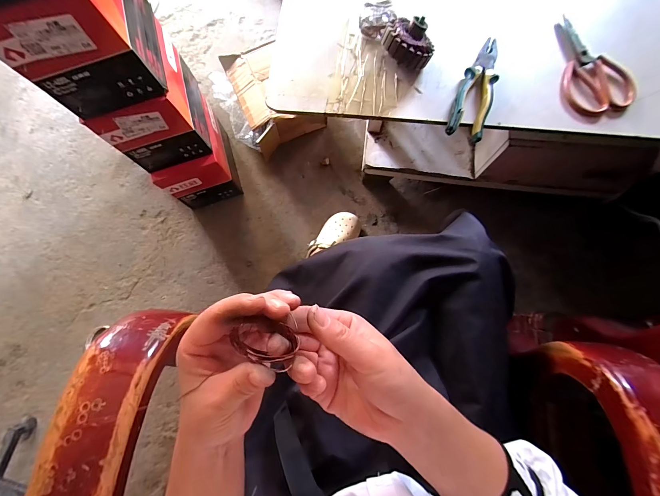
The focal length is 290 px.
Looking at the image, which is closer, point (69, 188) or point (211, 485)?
point (211, 485)

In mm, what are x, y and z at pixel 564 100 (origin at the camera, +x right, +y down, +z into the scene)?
(399, -252, 492)

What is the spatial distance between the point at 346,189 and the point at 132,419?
0.78 metres

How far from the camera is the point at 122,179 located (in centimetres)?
99.5

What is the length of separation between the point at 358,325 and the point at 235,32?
1.28m

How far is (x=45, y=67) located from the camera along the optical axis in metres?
0.47

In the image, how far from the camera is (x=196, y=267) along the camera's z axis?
918mm

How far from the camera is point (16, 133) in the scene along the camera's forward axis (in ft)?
3.43

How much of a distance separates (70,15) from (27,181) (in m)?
0.91

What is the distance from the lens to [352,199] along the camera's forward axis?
36.56 inches

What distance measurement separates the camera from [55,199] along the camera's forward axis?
3.242 ft

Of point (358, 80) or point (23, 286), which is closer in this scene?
point (358, 80)

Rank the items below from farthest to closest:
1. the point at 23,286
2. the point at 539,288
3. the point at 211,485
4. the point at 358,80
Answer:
1. the point at 23,286
2. the point at 539,288
3. the point at 358,80
4. the point at 211,485

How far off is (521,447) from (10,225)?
4.859 feet

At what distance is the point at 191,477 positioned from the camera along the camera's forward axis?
0.23 metres

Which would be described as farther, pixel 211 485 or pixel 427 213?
pixel 427 213

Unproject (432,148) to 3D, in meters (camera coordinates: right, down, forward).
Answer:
(0.304, -0.294, 0.852)

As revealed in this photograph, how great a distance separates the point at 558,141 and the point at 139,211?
1.22 meters

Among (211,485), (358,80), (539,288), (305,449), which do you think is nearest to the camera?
(211,485)

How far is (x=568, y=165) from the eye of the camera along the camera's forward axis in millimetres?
730

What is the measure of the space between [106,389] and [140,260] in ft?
2.37

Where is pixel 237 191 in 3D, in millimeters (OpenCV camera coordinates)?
(-301, -184, 935)

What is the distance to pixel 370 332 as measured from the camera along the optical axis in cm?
23.8
